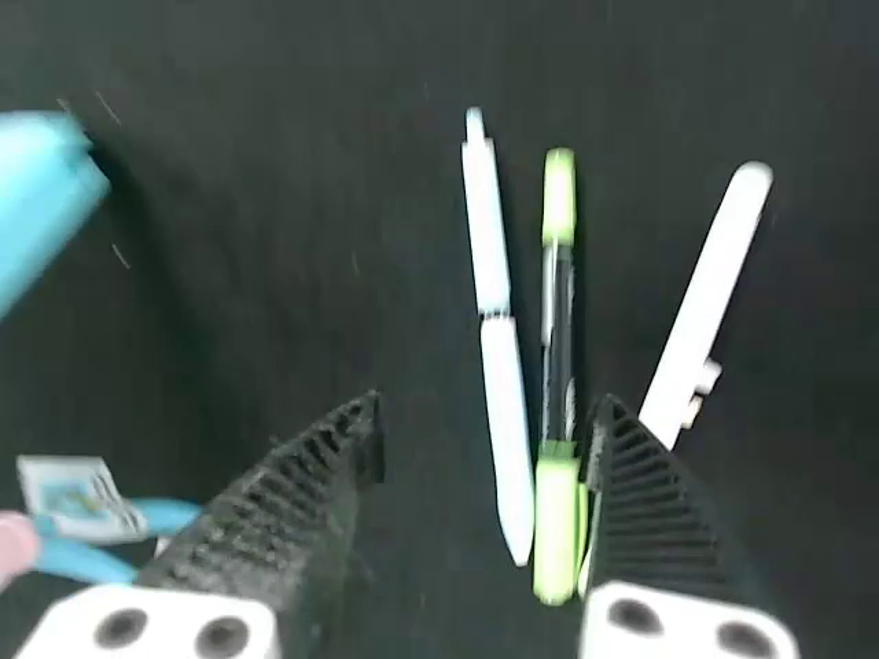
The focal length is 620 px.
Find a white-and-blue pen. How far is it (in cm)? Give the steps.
Pixel: (492, 343)
Edge pixels: (476, 109), (522, 566)
Span in the image = sqrt((522 - 476)^2 + (566 - 109)^2) = 459 px
Real span ≈ 14.8 cm
Distance from the camera = focal length * real span / span in the image = 620 * 14.8 / 459 = 20.0 cm
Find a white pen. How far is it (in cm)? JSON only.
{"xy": [701, 295], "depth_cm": 19.1}
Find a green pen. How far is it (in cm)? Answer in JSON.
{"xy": [556, 371], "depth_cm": 19.5}
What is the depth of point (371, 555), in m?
0.203
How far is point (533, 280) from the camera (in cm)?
20.2
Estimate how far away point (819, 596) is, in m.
0.189
